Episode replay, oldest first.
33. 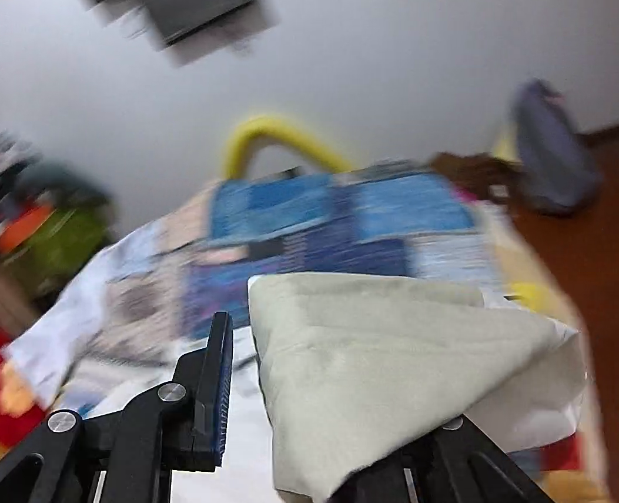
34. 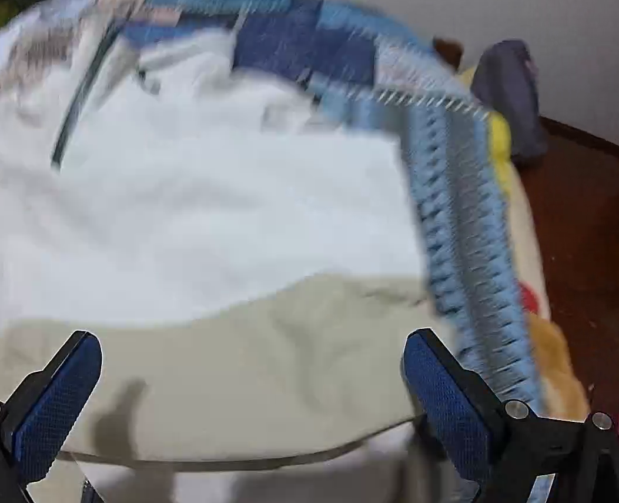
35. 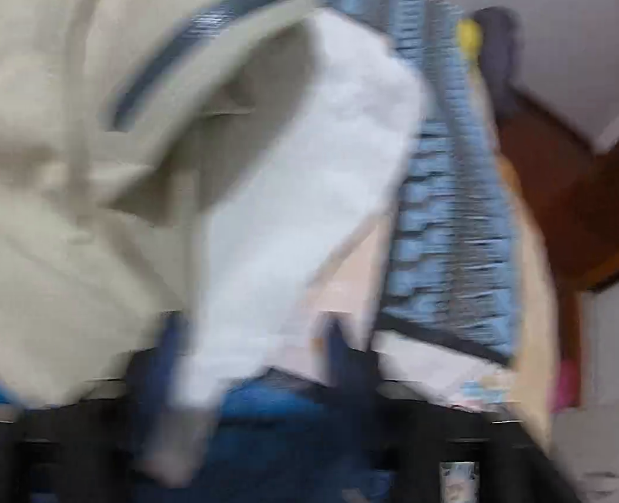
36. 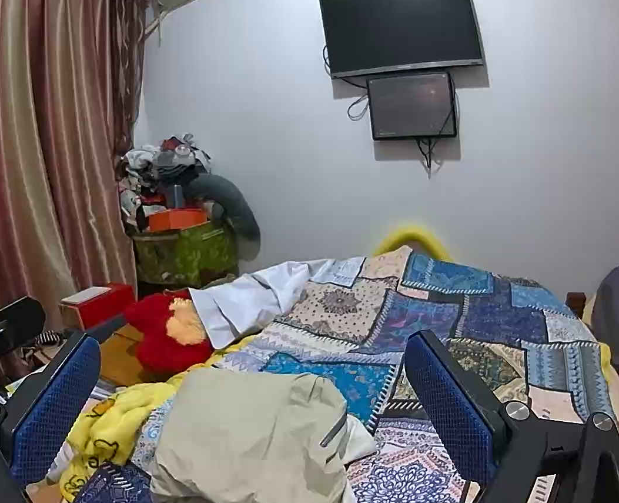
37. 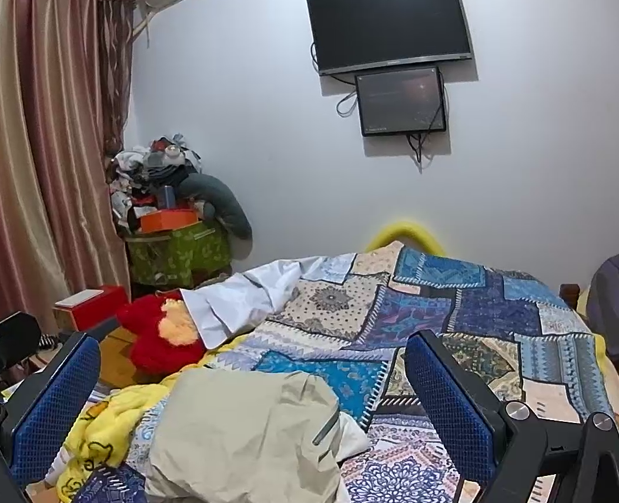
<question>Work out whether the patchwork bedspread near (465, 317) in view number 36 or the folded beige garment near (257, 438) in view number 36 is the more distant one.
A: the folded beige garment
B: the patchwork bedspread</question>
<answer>B</answer>
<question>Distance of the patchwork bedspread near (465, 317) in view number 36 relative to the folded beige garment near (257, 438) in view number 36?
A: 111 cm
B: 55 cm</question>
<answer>B</answer>
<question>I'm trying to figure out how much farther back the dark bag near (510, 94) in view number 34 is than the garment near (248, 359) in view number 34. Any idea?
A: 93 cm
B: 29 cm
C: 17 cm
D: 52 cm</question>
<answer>A</answer>
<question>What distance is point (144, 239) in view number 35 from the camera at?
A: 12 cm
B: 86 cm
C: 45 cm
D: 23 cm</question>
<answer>A</answer>
